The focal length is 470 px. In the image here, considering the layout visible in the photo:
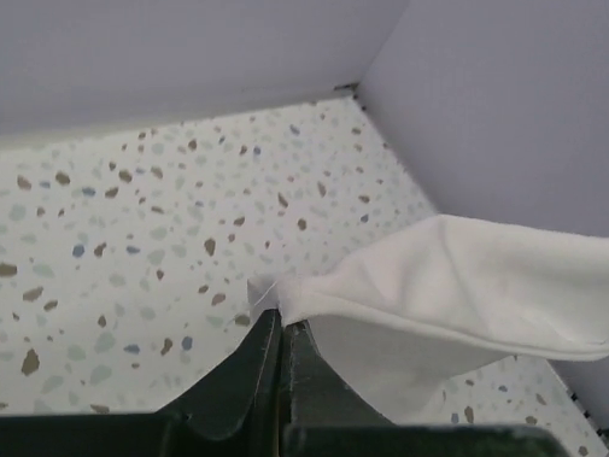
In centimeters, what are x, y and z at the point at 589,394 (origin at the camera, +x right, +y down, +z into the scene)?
(44.8, 26.2, 71.9)

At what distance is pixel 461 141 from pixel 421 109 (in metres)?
0.10

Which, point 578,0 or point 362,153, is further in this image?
point 362,153

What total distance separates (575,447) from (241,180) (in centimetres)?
60.2

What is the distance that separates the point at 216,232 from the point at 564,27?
53.7cm

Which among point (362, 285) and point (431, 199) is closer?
point (362, 285)

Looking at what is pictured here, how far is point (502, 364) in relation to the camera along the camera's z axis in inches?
26.36

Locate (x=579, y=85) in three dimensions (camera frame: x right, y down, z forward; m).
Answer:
(0.372, -0.194, 0.632)

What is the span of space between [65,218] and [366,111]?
1.955 feet

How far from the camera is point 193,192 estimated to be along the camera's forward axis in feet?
2.04

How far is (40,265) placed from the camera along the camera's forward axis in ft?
1.62

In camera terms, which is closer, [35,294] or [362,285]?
[362,285]

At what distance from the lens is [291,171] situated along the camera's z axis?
2.333ft

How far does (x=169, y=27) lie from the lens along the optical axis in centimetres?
57.2

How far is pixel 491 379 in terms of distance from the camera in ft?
2.13

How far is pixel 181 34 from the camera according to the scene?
23.23 inches

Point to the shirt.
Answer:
(484, 288)

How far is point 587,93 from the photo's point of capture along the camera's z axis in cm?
62.6
